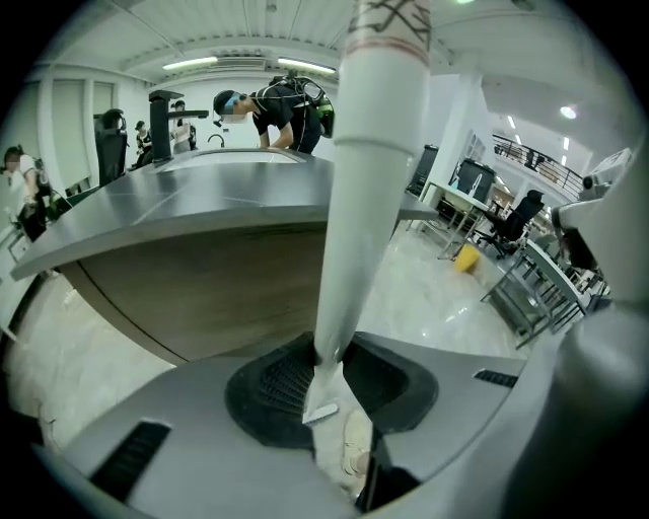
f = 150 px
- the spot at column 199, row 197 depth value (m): 0.08
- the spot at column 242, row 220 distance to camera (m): 0.08
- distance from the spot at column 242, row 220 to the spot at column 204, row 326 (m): 0.22
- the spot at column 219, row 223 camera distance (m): 0.07
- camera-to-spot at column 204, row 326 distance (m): 0.19
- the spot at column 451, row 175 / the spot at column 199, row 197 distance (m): 2.68
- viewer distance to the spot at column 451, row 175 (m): 1.64
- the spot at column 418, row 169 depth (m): 2.25
